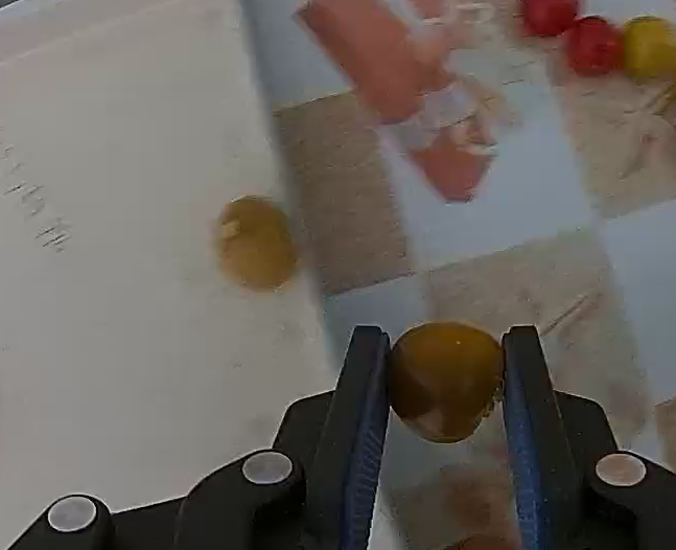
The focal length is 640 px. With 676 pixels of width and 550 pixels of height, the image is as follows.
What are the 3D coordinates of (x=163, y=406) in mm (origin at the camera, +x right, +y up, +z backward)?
(-58, -44, -205)

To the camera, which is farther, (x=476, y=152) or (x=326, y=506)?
(x=476, y=152)

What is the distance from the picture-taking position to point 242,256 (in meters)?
0.189

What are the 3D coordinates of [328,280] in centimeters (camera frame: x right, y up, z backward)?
(-0.3, -0.2, -21.0)

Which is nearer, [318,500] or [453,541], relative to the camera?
[318,500]

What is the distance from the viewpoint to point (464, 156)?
0.211 m

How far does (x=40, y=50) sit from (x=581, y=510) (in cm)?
24.0

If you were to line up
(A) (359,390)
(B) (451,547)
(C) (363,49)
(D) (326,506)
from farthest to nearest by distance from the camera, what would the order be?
(C) (363,49)
(B) (451,547)
(A) (359,390)
(D) (326,506)

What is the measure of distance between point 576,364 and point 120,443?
0.502 ft

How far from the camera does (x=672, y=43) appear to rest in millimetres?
194

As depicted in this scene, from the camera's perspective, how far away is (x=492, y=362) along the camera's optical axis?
0.379ft

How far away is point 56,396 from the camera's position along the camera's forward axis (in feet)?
0.680

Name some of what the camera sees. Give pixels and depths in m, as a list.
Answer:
- yellow-brown round fruit (443, 387): 0.114 m
- yellow fruit (258, 242): 0.187 m
- white tray (45, 112): 0.220 m

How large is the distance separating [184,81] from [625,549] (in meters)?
0.202

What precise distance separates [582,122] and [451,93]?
1.88 inches

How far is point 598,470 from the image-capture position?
0.079 metres

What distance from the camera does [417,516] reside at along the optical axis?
0.199 m

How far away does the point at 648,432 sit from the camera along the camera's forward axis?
7.70 inches
